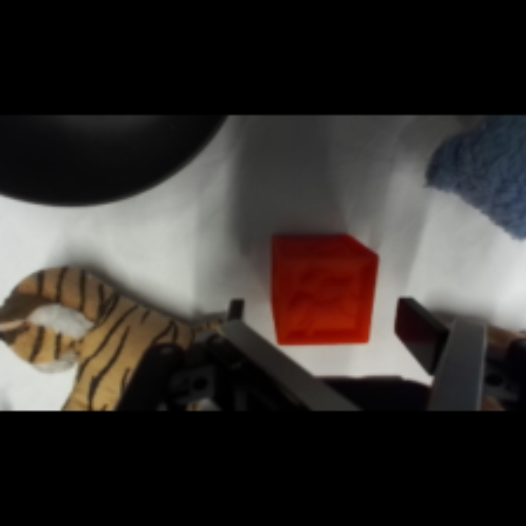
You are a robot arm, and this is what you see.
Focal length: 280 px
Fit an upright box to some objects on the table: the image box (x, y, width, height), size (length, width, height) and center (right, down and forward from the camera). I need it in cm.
red block: [272, 235, 106, 110]; [5.9, 5.9, 4.8]; [3.5, 1.4, 18.8] cm

